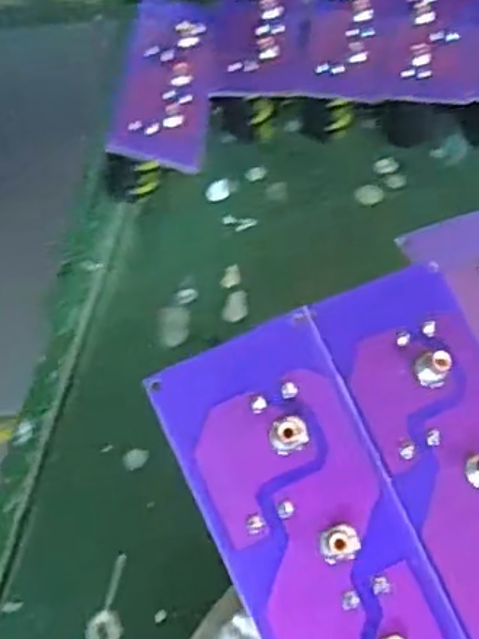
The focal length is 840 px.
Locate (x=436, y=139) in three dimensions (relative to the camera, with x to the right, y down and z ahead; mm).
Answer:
(135, -123, 577)

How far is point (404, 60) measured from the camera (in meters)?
0.542

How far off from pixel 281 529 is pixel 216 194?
0.356 metres

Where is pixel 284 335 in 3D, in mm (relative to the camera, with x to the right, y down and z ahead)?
(14, 5, 254)

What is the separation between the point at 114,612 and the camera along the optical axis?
409 mm

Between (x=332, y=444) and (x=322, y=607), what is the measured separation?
48mm

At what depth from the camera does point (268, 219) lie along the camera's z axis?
1.810 ft

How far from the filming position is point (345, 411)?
0.816 ft

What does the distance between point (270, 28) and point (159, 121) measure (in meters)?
0.111

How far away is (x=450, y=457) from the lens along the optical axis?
25.4 cm

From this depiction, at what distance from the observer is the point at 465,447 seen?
25.6 centimetres

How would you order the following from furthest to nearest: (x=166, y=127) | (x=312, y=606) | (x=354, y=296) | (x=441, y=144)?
(x=441, y=144), (x=166, y=127), (x=354, y=296), (x=312, y=606)

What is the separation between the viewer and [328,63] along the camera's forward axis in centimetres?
54.9

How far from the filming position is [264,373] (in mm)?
252

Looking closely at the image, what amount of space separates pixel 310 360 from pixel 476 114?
387 mm

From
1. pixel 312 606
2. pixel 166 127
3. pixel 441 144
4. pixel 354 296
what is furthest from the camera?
pixel 441 144

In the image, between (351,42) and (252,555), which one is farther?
(351,42)

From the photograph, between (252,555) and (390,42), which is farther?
(390,42)

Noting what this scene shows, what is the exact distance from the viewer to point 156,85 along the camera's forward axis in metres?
0.536

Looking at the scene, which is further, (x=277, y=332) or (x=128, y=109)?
(x=128, y=109)

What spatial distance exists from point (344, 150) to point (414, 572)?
0.383 m

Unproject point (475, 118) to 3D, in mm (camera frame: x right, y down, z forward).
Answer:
(163, -138, 577)
